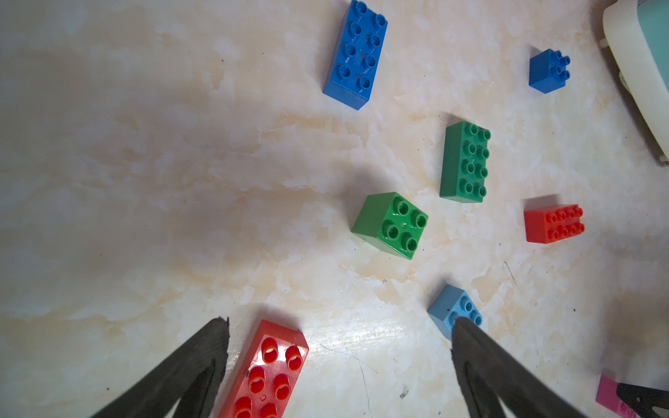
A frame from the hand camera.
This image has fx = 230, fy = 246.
If the red oblong brick near x=267, y=369 is going to bump into the light blue brick near x=450, y=309 by moving sideways, it has to move which way in the picture, left or right?

Right

To remove the light blue brick near x=450, y=309 from the shot by discarding one half, right or left, which half goes?

Right

If a conveyor moved the red oblong brick near x=267, y=369 sideways until it reached the gripper, would it carry the red oblong brick near x=267, y=369 left or right in the camera image?

Right

